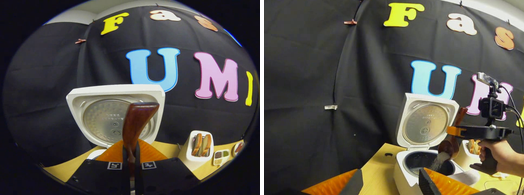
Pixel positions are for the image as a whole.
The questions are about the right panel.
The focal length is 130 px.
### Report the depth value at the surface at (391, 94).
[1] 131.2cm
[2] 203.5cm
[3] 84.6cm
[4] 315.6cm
3

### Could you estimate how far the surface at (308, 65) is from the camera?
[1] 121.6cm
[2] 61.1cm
2

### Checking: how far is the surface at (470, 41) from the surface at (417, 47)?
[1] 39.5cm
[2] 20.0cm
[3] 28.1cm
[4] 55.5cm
1

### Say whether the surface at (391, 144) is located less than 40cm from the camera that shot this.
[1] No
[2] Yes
1

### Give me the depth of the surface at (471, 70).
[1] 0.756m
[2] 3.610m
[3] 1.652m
1

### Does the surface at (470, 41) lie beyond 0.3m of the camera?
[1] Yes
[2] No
1

